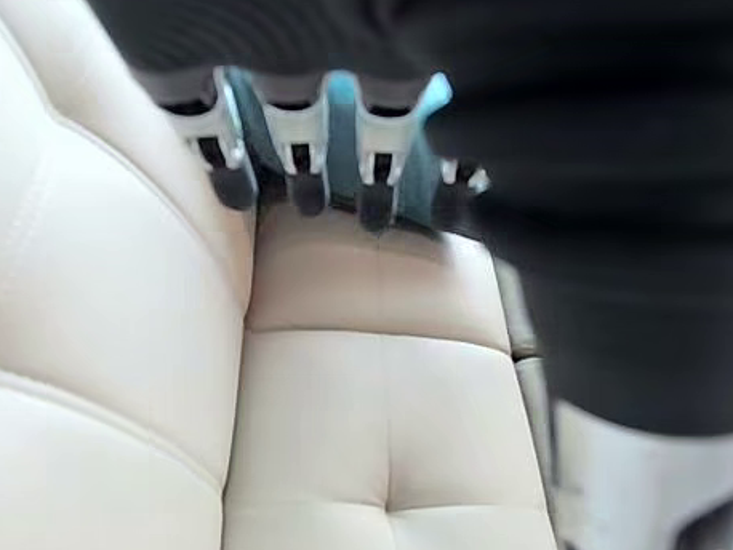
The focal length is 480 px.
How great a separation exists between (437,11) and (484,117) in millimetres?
12

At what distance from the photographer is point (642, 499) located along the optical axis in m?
0.066

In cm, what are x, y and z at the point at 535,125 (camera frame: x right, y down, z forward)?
(1.8, -1.6, 5.4)

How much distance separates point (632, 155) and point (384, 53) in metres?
0.038

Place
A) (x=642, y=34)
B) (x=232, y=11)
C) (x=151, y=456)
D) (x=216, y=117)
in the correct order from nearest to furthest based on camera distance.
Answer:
(x=642, y=34), (x=232, y=11), (x=216, y=117), (x=151, y=456)

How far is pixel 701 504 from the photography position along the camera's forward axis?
6.4cm

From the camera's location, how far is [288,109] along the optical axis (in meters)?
0.137

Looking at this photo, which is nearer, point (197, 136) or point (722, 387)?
point (722, 387)

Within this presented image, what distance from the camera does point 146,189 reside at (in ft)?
1.326

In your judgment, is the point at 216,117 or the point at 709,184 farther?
the point at 216,117

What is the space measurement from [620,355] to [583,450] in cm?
1.8

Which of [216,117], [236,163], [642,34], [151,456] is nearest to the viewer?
[642,34]

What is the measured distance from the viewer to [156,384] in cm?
37.0

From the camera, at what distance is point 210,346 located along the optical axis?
480 millimetres

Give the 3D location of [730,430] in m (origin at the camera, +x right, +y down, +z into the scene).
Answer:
(0.045, 0.019, 0.059)

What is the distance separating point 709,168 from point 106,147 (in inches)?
15.59

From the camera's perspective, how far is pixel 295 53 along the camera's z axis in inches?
2.99

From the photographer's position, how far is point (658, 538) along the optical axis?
0.221ft

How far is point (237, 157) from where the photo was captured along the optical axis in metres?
0.154

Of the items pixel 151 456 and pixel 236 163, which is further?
pixel 151 456

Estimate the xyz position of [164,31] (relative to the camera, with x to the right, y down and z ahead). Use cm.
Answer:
(-3.1, -3.7, 7.6)
